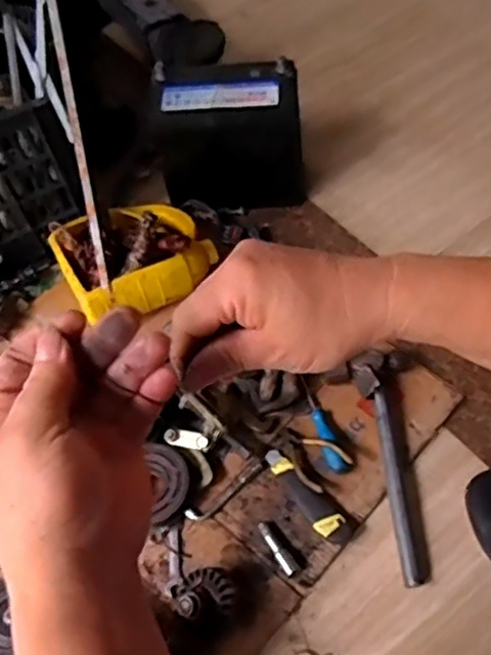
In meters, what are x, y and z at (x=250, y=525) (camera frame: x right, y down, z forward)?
(0.006, 0.263, 0.839)

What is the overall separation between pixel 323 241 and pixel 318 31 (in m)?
0.718

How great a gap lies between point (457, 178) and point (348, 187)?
0.697 feet

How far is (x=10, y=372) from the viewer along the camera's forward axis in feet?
1.031

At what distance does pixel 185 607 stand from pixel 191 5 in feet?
4.574

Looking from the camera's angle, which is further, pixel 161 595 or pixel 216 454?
pixel 216 454

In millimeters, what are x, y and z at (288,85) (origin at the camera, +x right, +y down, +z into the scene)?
(70, -377, 1044)

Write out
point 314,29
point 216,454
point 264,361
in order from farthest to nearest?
point 314,29 > point 216,454 > point 264,361

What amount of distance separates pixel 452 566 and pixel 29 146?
83.8cm

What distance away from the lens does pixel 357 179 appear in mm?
1171

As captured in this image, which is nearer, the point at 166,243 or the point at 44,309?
the point at 166,243

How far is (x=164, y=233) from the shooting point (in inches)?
39.55

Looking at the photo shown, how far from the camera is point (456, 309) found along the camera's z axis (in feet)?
1.082

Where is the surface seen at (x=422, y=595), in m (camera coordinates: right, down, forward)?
(0.222, 0.336, 0.774)

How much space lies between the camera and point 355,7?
1557 millimetres

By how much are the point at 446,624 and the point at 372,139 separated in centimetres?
86.2

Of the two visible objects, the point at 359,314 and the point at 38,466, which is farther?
the point at 359,314

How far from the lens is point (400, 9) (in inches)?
60.91

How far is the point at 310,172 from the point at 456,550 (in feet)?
2.278

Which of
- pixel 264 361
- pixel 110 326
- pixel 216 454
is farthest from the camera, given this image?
pixel 216 454

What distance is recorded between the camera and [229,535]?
0.834 m

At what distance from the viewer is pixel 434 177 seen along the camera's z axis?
1.185 meters

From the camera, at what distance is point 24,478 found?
10.51 inches
